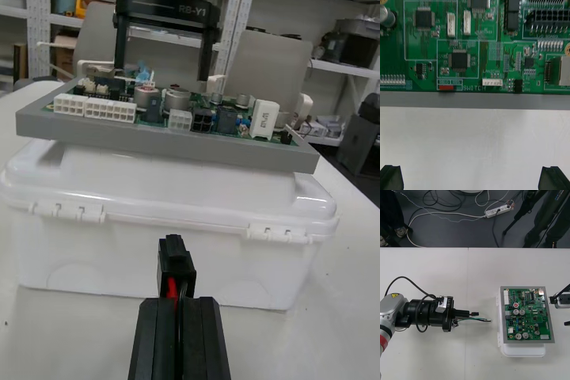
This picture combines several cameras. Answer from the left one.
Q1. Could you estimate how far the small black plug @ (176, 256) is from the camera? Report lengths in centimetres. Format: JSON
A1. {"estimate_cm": 12.5}

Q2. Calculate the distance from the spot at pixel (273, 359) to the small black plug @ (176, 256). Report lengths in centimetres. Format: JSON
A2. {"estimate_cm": 16.7}

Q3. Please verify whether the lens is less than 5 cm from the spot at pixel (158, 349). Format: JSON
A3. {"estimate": false}

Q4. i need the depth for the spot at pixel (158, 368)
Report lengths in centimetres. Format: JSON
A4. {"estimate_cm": 8.5}

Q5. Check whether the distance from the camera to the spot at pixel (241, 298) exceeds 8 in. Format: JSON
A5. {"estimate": true}

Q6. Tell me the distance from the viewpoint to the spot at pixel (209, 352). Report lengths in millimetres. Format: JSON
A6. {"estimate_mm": 91}

